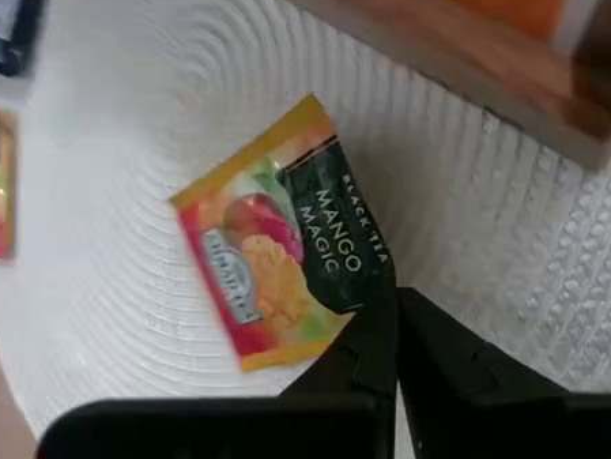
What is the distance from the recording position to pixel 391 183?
124 millimetres

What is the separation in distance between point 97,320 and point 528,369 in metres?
0.197

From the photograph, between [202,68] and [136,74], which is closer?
[202,68]

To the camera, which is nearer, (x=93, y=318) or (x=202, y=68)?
(x=202, y=68)

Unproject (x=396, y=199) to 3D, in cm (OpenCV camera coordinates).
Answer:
(2.6, -0.8, 12.3)

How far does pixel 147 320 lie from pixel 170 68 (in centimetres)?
10.2

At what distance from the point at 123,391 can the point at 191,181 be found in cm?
9.9

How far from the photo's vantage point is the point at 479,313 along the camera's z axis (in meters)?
0.108

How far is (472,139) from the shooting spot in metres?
0.110

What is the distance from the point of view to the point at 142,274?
0.631 feet

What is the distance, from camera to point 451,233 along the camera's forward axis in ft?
0.372

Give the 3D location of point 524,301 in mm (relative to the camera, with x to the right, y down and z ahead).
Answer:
(53, 18, 102)

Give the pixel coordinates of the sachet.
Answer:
(279, 234)

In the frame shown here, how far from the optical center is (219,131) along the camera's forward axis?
0.164 metres

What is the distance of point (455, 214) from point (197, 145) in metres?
0.102

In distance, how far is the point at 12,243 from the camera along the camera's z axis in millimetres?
256

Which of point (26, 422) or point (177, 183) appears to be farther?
point (26, 422)

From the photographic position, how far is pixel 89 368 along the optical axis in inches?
8.52
